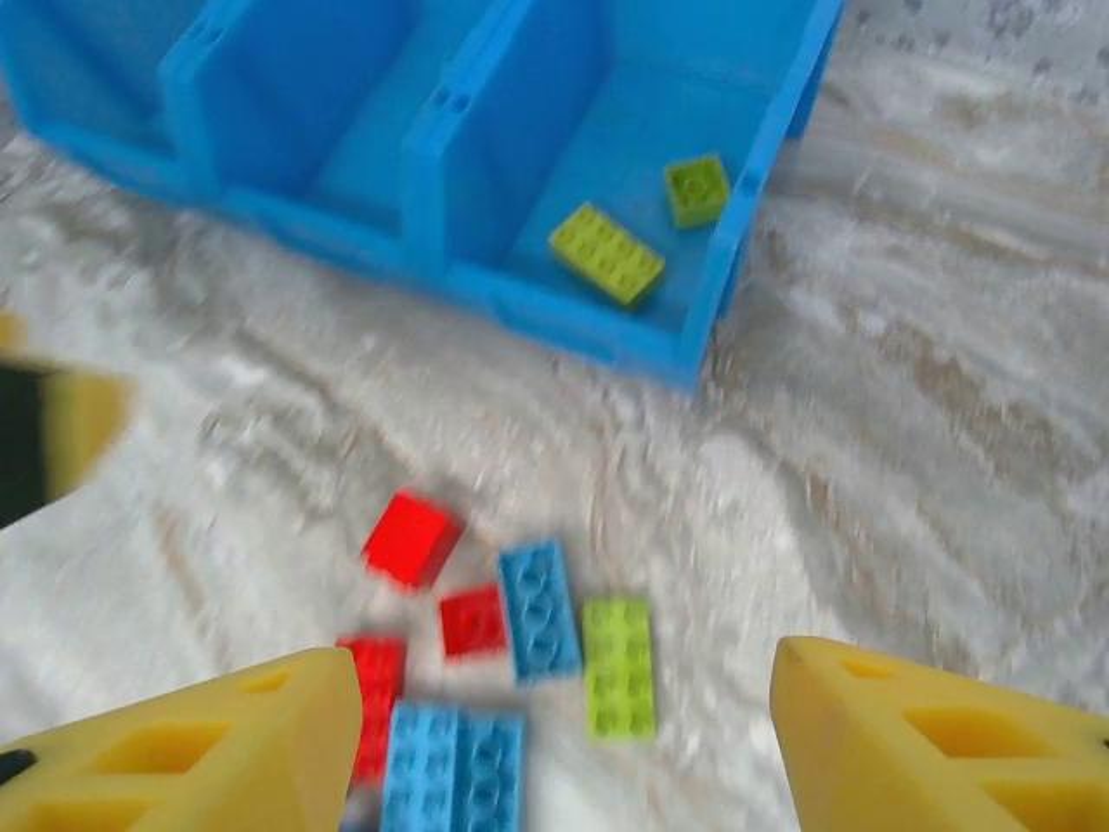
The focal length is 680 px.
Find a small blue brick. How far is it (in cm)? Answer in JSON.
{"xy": [544, 640], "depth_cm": 32.0}
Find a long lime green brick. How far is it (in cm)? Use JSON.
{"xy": [614, 623], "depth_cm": 32.9}
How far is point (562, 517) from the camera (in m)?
0.36
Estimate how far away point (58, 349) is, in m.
0.44
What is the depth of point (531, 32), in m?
0.35
